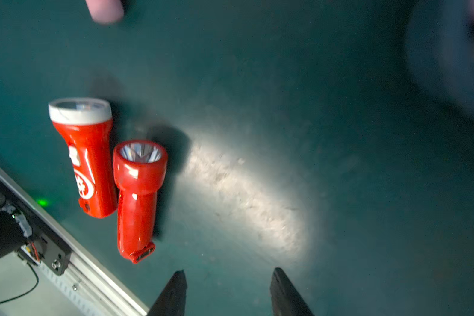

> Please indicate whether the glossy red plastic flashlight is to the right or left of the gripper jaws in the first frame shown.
left
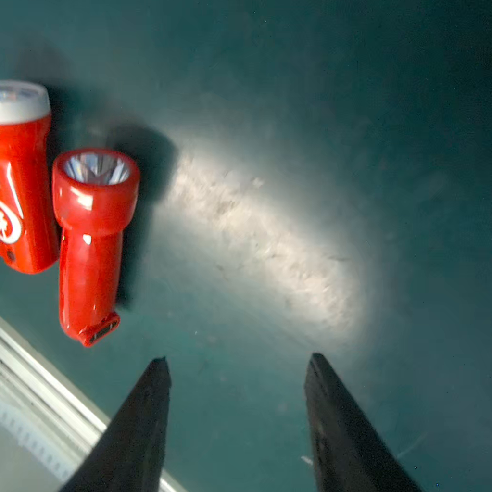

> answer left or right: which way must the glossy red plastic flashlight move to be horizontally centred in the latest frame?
right
